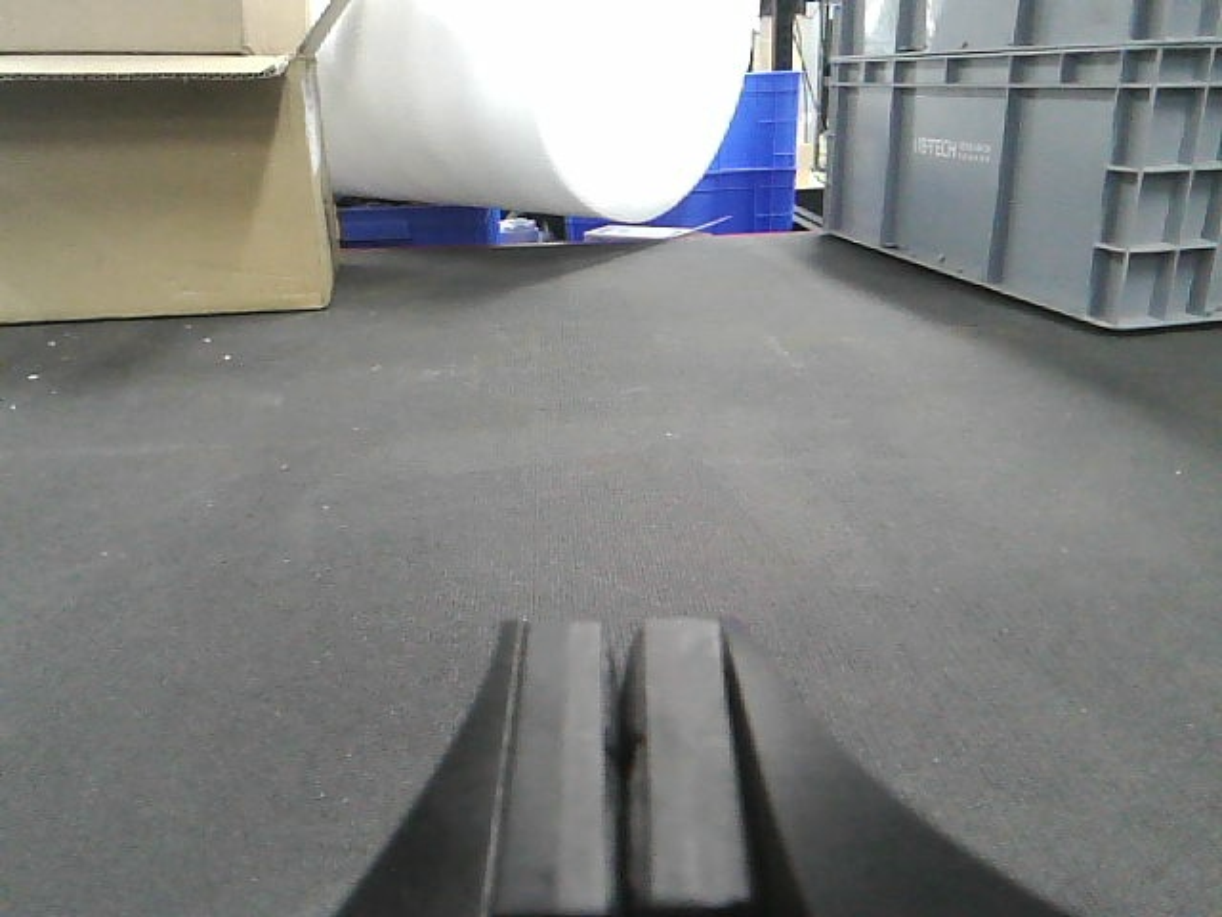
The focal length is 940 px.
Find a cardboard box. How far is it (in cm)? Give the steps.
Position in the image: (167, 190)
Edges: (168, 56), (179, 314)
Span in the image = √((179 - 168)² + (314 - 56)²) = 258 px
Physical span ≈ 24.9 cm
Distance = focal length · physical span / span in the image = 940 · 24.9 / 258 = 90.7 cm
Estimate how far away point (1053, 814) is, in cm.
30.5
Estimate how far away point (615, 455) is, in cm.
59.8
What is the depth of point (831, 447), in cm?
60.1
